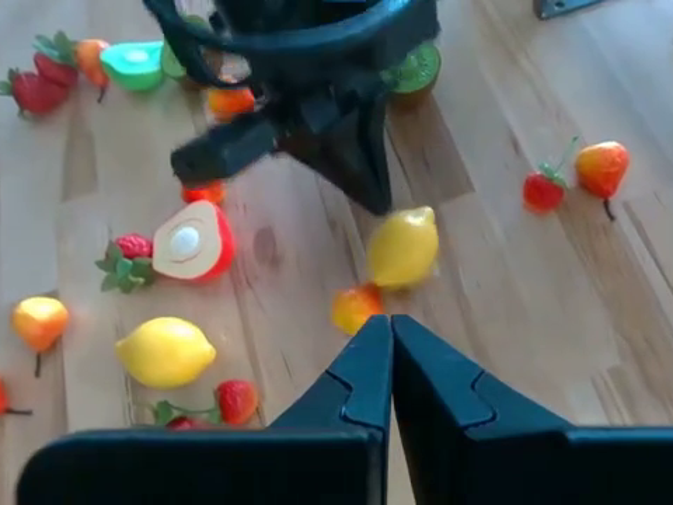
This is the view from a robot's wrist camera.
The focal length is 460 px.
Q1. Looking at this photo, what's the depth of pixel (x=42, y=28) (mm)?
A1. 428 millimeters.

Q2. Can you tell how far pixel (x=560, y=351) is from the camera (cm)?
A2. 28 centimeters.

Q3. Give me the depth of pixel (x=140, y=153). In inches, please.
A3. 14 inches.

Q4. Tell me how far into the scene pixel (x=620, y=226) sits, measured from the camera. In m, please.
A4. 0.29 meters.

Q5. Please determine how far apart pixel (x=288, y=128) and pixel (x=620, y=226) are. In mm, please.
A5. 228 millimeters.

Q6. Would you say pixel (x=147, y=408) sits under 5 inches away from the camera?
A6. No.

